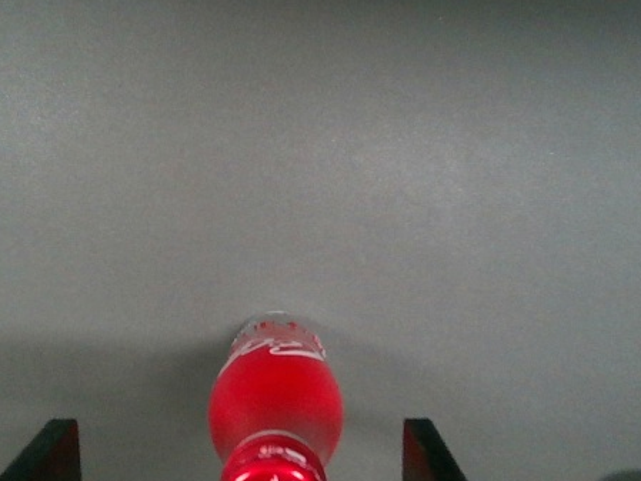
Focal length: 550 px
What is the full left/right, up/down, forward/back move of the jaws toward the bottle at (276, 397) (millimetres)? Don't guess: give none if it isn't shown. 12 mm to the right; 1 mm up; 20 mm forward.
